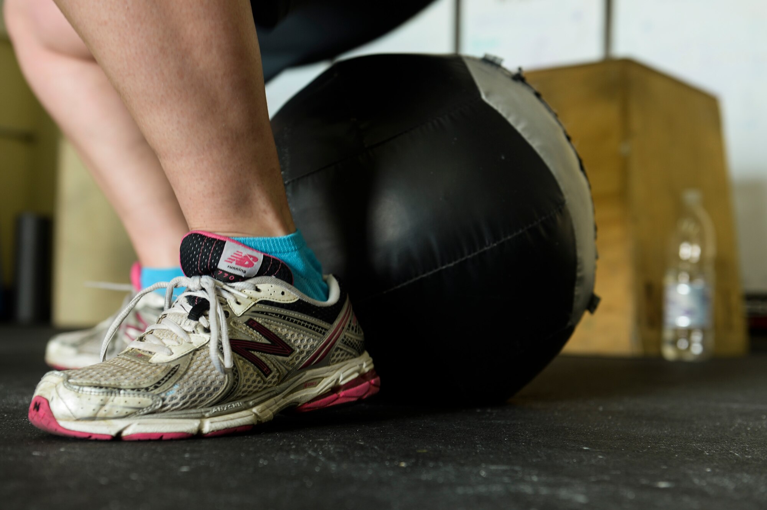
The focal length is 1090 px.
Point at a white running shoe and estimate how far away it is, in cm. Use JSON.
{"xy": [215, 355], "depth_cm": 80.3}
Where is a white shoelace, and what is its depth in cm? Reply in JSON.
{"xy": [184, 306], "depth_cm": 83.3}
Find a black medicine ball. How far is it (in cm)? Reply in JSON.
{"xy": [444, 217], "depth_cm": 95.7}
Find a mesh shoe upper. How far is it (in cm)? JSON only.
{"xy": [189, 364], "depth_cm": 80.3}
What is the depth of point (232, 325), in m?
0.825
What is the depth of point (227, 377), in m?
0.807
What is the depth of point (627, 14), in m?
2.711
